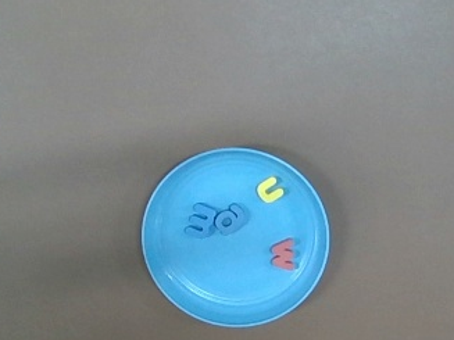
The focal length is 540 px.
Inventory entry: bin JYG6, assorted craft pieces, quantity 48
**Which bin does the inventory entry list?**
JYG6

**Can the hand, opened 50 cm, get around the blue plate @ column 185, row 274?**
yes

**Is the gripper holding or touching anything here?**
No gripper can be seen in the photo, and nothing appears to be held.

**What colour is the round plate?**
Bright blue

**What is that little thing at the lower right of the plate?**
It is a small red toy letter that looks like a W or an M.

